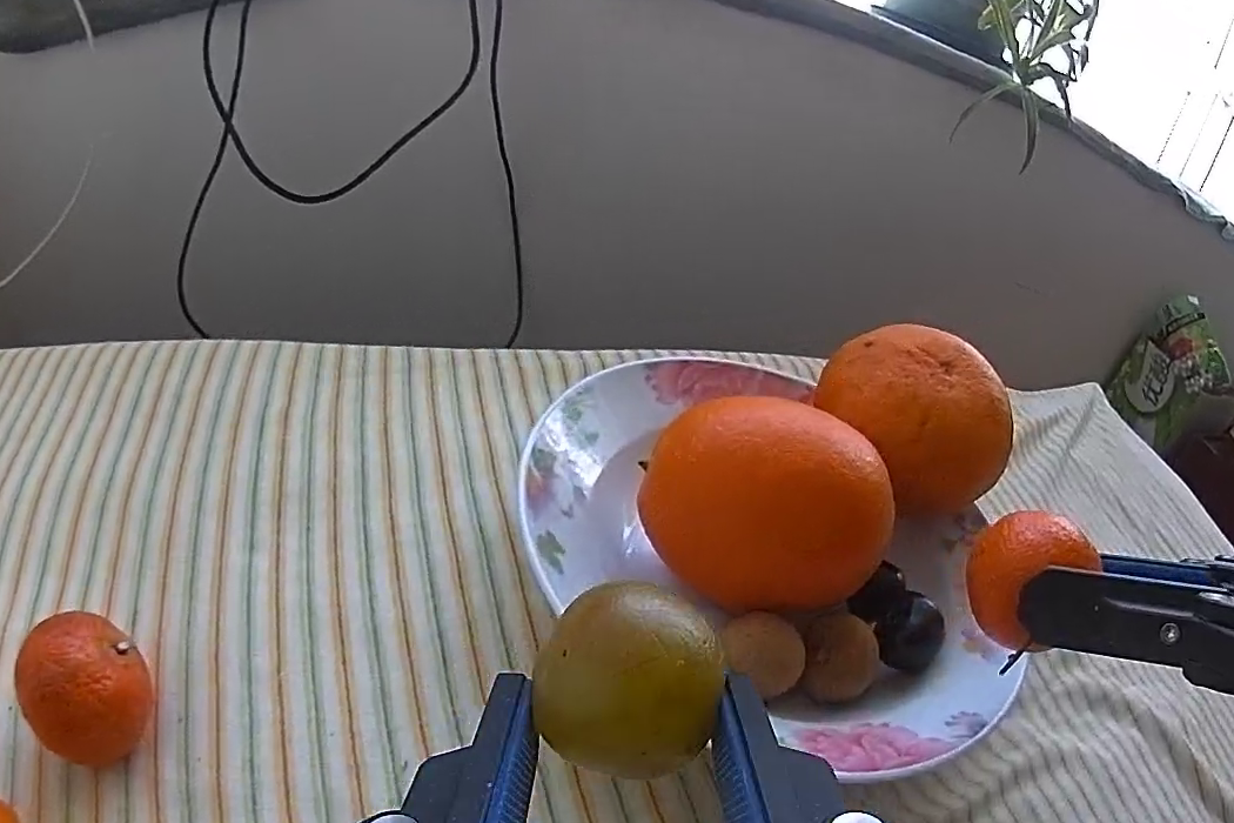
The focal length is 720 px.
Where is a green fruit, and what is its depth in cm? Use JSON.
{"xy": [629, 669], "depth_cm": 9.5}
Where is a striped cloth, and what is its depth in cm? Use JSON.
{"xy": [296, 520], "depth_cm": 21.2}
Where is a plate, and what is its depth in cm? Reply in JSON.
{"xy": [583, 536], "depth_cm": 20.9}
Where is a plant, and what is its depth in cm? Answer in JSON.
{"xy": [1040, 21], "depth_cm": 34.8}
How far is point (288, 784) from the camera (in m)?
0.153
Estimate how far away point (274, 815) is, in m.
0.147
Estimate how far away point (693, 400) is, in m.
0.269
